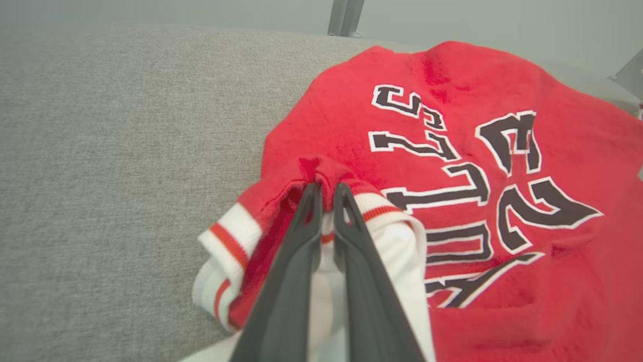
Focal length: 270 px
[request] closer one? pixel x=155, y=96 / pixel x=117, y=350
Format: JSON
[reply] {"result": "pixel x=117, y=350"}
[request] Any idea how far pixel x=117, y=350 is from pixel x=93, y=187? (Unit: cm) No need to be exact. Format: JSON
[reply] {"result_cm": 8}
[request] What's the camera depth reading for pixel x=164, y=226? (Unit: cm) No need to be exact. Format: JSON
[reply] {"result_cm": 13}
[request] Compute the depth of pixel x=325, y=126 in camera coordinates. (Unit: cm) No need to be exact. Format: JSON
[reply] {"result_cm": 14}
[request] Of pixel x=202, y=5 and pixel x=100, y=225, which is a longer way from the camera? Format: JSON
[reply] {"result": "pixel x=202, y=5"}
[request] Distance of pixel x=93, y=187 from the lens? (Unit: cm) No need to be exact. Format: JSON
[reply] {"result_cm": 13}
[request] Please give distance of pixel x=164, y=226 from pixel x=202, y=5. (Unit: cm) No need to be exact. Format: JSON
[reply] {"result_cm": 52}
